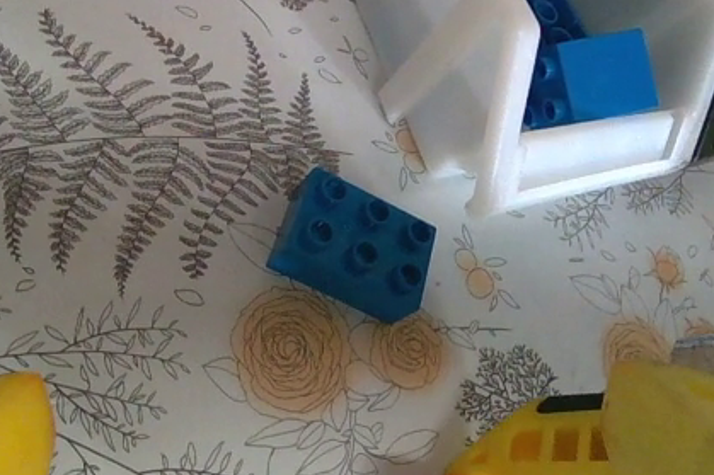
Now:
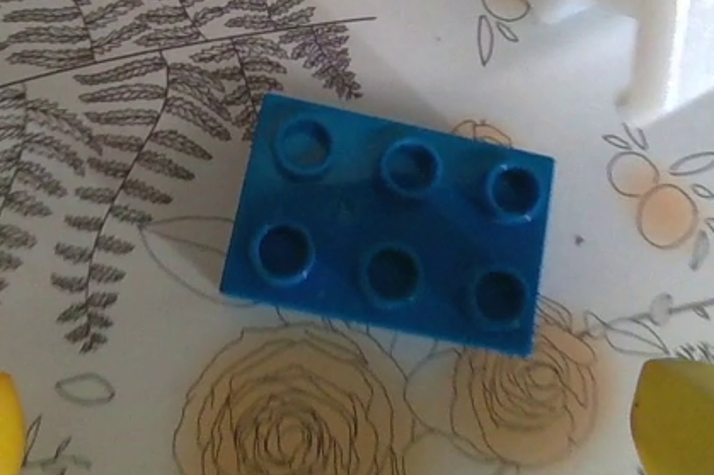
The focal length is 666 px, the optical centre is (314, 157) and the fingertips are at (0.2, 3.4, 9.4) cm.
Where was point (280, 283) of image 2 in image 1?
[319, 243]
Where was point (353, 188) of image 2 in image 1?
[352, 213]
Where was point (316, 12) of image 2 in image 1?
[325, 144]
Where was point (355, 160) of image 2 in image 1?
[355, 201]
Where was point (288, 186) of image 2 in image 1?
[325, 205]
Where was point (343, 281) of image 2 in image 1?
[344, 253]
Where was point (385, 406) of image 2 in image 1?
[339, 341]
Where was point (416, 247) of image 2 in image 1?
[377, 245]
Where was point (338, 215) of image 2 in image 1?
[345, 223]
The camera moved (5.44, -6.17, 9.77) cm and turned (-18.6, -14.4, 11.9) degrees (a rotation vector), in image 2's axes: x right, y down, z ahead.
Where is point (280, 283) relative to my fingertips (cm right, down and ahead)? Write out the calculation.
Same point in image 1: (319, 243)
Lens distortion: small
Without the rotation = (319, 243) rotated by (18.6, 14.4, -11.9) degrees = (487, 3)
Disparity in y = 3 − 283 = -280 px
Pixels from centre = 3 − 157 = -154 px
Depth = (focal length × move down − pixels from centre × move ahead) ÷ disparity = (666 × (-6.17) − (-154) × 9.77) ÷ (-280) = (-4109.22 − (-1504.58)) ÷ (-280) = -2604.64 ÷ (-280) = 9.3 cm
Right of the camera = (x − centre x) × depth ÷ focal length = (280 − 314) × 9.3 ÷ 666 = -0.5 cm
Down from the camera = (y − centre y) × depth ÷ focal length = (283 − 157) × 9.3 ÷ 666 = 1.8 cm
From the fingertips = (right, down, depth) − fingertips = (-0.5, 1.8, 9.3) − (0.2, 3.4, 9.4) = (-0.7, -1.6, -0.1) cm
Between the fingers? maybe
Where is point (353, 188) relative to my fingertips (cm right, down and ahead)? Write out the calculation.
Same point in image 1: (352, 213)
Lens distortion: small
Without the rotation = (352, 213) rotated by (18.6, 14.4, -11.9) degrees = (518, -37)
Disparity in y = -37 − 188 = -225 px
Pixels from centre = -37 − 157 = -194 px
Depth = (focal length × move down − pixels from centre × move ahead) ÷ disparity = (666 × (-6.17) − (-194) × 9.77) ÷ (-225) = (-4109.22 − (-1895.38)) ÷ (-225) = -2213.84 ÷ (-225) = 9.8 cm
Right of the camera = (x − centre x) × depth ÷ focal length = (353 − 314) × 9.8 ÷ 666 = 0.6 cm
Down from the camera = (y − centre y) × depth ÷ focal length = (188 − 157) × 9.8 ÷ 666 = 0.5 cm
From the fingertips = (right, down, depth) − fingertips = (0.6, 0.5, 9.8) − (0.2, 3.4, 9.4) = (0.4, -2.9, 0.4) cm
Between the fingers? no
